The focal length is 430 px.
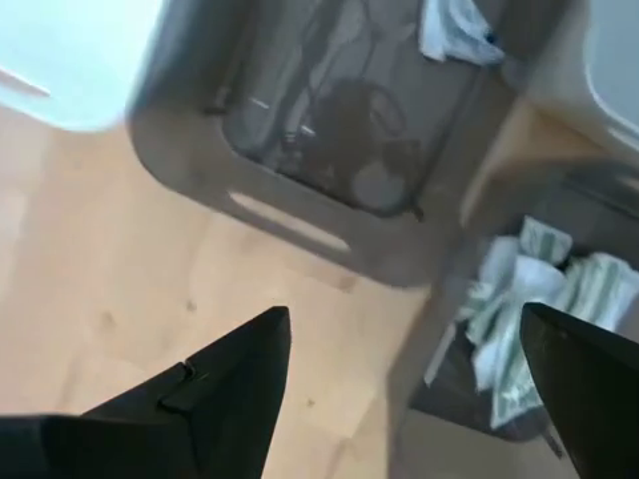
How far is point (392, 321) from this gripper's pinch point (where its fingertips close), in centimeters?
16.8

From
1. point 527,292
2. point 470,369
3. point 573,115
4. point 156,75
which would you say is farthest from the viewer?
point 470,369

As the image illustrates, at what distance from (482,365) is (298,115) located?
180 mm

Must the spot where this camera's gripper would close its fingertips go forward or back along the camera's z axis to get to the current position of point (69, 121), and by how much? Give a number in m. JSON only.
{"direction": "forward", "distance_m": 0.061}

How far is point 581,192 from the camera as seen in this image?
0.793 ft

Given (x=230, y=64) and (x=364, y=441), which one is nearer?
(x=230, y=64)

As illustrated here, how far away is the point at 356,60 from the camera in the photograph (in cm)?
23.1

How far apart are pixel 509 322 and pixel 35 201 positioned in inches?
11.09

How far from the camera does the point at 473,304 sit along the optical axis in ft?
0.81

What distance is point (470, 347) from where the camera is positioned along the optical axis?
0.27 m

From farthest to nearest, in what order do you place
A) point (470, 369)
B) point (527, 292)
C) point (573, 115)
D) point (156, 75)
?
1. point (470, 369)
2. point (527, 292)
3. point (573, 115)
4. point (156, 75)

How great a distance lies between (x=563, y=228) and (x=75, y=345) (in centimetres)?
31.4

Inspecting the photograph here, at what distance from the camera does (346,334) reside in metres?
0.28

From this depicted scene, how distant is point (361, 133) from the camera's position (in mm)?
241

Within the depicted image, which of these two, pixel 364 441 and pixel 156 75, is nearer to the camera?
pixel 156 75

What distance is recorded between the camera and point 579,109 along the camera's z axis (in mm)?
179

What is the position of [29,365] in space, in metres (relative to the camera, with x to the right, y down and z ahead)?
(-0.184, 0.081, 0.293)

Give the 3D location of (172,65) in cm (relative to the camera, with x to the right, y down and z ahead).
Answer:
(-5.9, -7.1, 18.2)

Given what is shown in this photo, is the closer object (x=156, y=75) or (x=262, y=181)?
(x=156, y=75)

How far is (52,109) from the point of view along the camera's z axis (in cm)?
16.9

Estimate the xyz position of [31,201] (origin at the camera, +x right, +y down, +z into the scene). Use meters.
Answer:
(-0.164, -0.022, 0.263)

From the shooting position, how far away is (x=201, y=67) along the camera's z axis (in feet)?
0.74

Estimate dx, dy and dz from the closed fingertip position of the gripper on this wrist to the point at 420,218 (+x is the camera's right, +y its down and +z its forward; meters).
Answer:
(0.039, -0.032, 0.144)

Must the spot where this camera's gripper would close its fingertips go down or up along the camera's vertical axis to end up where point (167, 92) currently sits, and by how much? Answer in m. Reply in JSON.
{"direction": "up", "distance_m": 0.082}

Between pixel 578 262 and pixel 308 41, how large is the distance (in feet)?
0.64

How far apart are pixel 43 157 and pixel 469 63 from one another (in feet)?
0.79

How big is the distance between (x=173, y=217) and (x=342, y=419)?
0.563 ft
